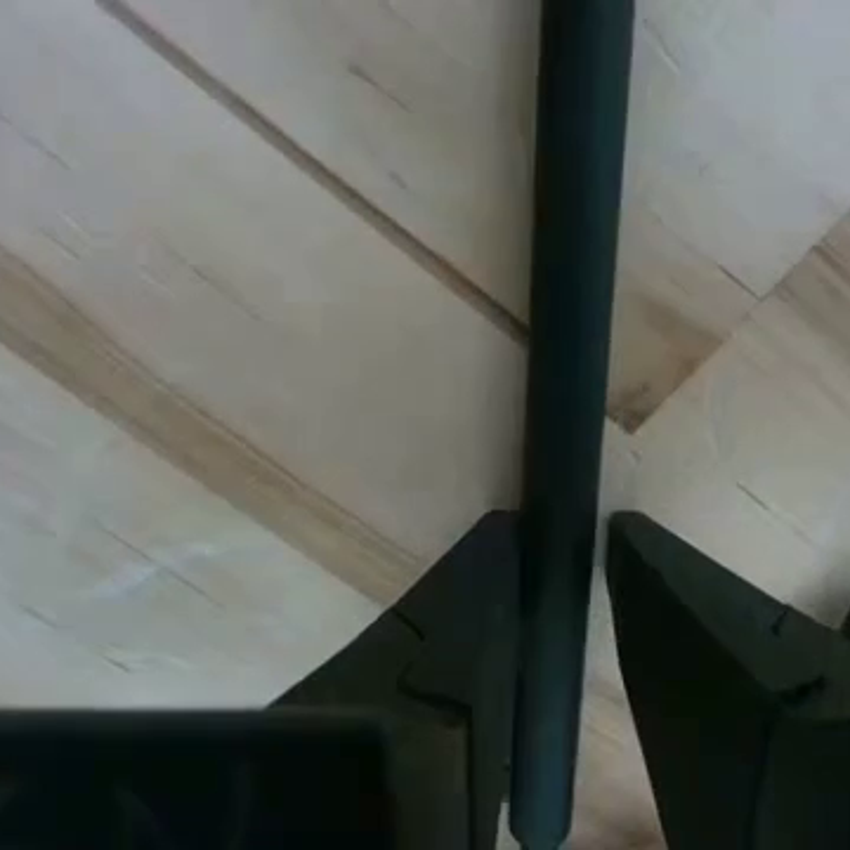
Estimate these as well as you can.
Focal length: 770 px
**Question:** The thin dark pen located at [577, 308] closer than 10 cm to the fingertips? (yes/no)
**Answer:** Yes

